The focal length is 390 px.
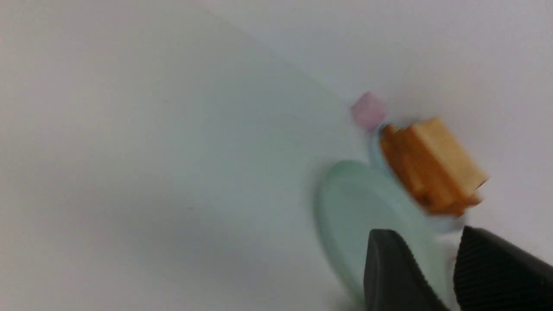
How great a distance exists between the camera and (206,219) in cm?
27.7

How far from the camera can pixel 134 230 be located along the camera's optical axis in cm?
24.2

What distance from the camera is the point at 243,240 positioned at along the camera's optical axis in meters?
0.281

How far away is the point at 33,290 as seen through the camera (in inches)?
7.53

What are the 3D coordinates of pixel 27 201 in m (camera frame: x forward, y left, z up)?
(0.221, 0.141, -0.023)

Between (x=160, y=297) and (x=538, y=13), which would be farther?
(x=538, y=13)

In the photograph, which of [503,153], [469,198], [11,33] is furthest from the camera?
[503,153]

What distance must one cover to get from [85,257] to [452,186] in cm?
40.5

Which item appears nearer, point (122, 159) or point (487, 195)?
point (122, 159)

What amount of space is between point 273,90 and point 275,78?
29mm

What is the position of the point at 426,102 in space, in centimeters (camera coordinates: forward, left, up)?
(60.6, -22.9, 9.0)

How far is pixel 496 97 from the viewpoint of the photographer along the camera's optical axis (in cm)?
59.2

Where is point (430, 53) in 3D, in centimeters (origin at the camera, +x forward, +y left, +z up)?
(55.6, -21.5, 15.2)

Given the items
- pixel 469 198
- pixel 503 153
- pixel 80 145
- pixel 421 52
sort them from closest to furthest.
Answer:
pixel 80 145 → pixel 469 198 → pixel 421 52 → pixel 503 153

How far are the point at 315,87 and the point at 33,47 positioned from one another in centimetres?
31.2

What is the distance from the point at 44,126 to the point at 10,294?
0.121 metres

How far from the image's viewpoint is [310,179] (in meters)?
0.372

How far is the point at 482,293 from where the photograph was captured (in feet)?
0.334

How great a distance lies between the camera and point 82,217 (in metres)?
0.231

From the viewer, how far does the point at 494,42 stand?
1.767 ft

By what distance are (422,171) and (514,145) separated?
0.858 feet

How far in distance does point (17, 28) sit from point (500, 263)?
376 millimetres

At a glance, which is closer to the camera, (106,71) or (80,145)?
(80,145)
